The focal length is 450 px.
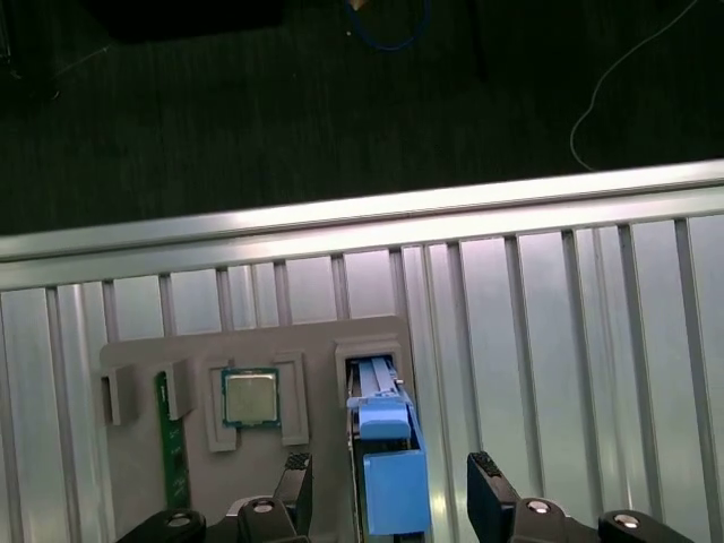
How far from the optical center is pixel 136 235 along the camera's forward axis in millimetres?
302

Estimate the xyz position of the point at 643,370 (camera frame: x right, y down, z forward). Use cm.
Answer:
(19.2, 6.4, 30.4)

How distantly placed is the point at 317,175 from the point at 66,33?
72.4 cm

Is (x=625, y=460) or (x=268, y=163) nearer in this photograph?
(x=625, y=460)

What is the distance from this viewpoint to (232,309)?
30.3 cm

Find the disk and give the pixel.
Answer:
(381, 389)

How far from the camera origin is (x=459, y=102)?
111.0 centimetres

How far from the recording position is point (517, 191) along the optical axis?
0.998 ft

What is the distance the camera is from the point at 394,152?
3.628ft

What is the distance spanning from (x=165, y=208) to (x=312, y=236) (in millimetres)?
933

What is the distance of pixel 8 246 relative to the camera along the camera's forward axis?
0.30m

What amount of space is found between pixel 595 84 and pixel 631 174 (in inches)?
39.22

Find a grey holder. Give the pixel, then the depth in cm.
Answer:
(137,363), 29.3 cm

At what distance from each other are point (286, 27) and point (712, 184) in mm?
1071

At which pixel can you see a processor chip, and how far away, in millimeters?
(250,396), 283 millimeters

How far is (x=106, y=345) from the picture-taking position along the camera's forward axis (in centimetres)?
29.6

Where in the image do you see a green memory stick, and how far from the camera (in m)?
[173,442], 0.279 m

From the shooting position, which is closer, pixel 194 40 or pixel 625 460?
pixel 625 460

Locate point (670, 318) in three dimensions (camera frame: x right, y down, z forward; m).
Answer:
(0.211, 0.029, 0.304)

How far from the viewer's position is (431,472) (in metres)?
0.30
